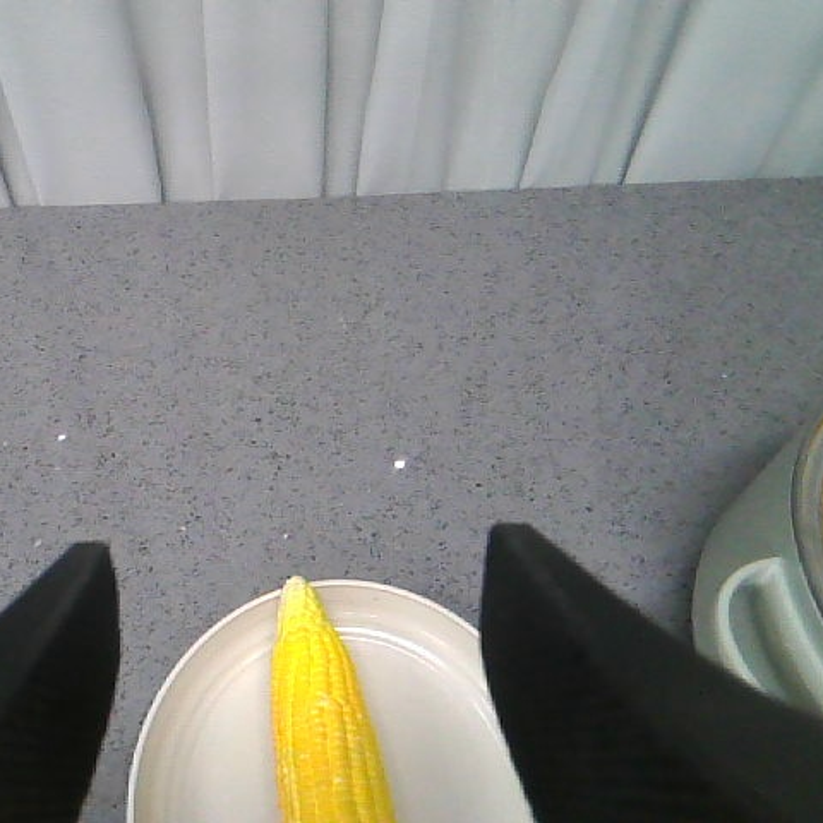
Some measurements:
Only counting the approach direction, the white plate is forward of the fingertip plane by 21cm.
Aiming the end effector at the white plate requires, in the camera image, a move down.
I need to move sideways to line up with the white plate, and the move is 4cm to the left.
